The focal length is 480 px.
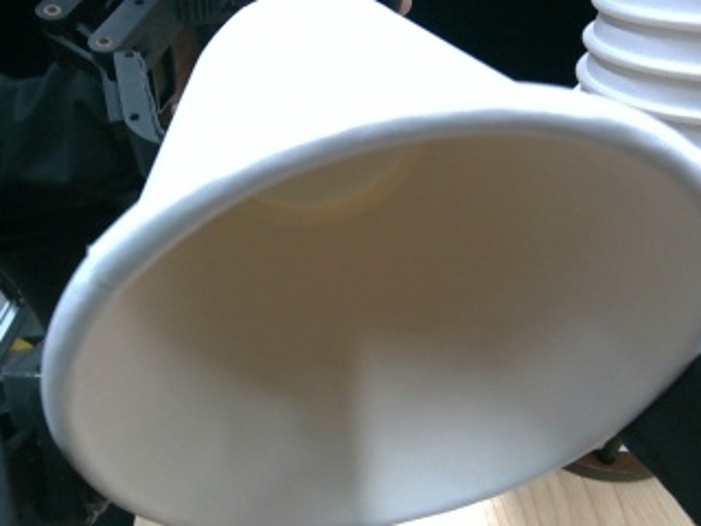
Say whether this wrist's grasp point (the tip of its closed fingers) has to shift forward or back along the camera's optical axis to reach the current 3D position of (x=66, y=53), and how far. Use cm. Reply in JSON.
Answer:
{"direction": "forward", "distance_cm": 4.6}

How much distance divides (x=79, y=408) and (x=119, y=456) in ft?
0.038

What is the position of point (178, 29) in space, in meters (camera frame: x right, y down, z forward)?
(-0.066, -0.090, 0.180)

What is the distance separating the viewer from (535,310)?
82mm

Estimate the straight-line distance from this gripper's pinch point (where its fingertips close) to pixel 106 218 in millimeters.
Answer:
341

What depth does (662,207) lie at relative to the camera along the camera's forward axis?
0.052 metres

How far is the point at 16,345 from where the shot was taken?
3.891ft

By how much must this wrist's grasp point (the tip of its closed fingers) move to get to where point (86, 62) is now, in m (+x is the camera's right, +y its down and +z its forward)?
(-0.094, -0.074, 0.044)

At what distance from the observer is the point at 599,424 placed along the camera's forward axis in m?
0.074

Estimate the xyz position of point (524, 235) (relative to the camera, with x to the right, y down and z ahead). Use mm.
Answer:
(29, -5, 80)

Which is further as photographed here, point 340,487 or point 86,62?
point 86,62

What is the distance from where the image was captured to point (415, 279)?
99 millimetres

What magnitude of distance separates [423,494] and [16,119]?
14.72 inches

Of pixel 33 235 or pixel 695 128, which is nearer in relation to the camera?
pixel 695 128

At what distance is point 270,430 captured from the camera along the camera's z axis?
0.271 ft

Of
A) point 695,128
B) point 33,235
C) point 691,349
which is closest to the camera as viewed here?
point 691,349

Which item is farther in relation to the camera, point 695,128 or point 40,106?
point 40,106

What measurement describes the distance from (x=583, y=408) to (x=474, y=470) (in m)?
0.022

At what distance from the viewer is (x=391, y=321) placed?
0.097 m

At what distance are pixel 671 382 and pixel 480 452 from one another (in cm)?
3.3

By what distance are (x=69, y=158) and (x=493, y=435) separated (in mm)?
348

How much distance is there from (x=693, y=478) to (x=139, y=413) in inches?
2.98

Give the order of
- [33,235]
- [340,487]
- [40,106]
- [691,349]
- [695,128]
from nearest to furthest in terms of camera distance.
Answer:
[691,349]
[340,487]
[695,128]
[40,106]
[33,235]

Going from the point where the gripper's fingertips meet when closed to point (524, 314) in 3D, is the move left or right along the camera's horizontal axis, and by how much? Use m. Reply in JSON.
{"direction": "right", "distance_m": 0.026}

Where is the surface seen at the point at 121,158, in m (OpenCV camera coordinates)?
(-0.164, -0.074, 0.333)

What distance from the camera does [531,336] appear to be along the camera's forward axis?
0.083 metres

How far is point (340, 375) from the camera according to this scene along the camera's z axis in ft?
0.304
